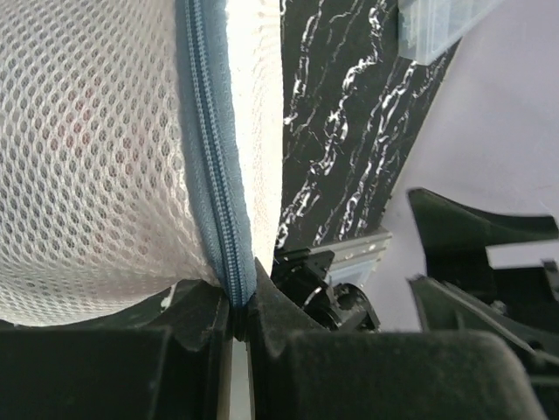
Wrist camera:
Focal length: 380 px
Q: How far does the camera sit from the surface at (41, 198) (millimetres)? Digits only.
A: 96
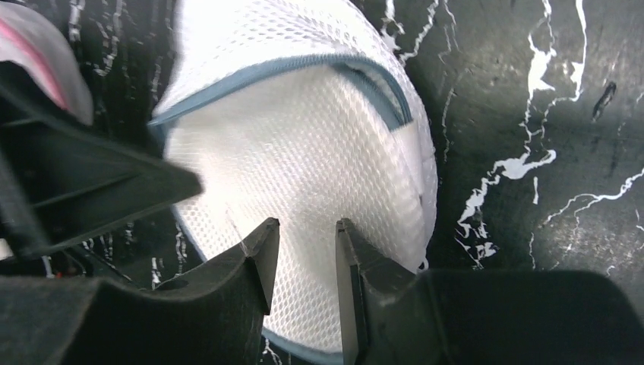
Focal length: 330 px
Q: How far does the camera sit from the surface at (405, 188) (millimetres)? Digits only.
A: 130
